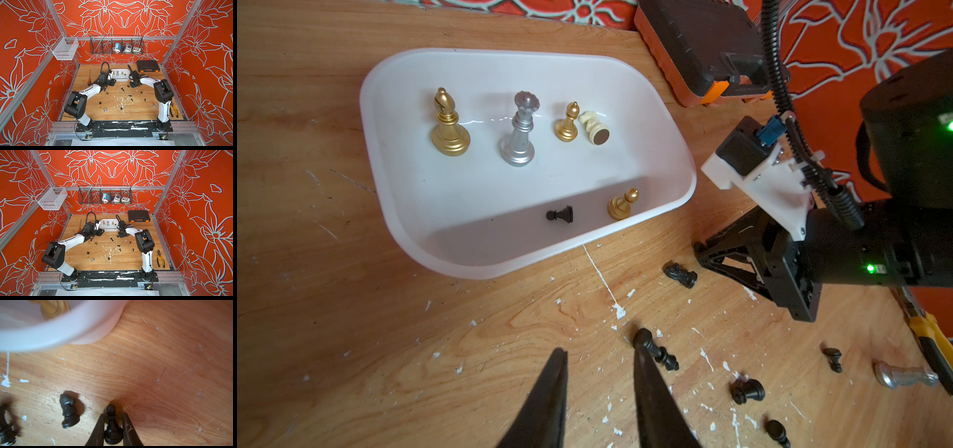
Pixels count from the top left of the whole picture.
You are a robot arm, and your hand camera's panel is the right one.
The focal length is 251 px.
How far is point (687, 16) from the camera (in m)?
0.397
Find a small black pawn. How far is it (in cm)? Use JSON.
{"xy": [560, 213], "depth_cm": 23.2}
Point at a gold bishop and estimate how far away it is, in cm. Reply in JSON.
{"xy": [448, 124], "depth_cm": 19.7}
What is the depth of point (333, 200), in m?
0.179
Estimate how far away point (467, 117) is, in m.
0.231
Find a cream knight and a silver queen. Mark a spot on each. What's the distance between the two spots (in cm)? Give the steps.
Cream knight: pixel (592, 126), depth: about 27.8 cm
Silver queen: pixel (520, 131), depth: about 20.9 cm
Offset across the image: about 6.5 cm
Depth offset = 27.8 - 20.9 = 6.9 cm
Distance = sqrt(offset across the image^2 + depth offset^2) = sqrt(6.5^2 + 6.9^2) = 9.5 cm
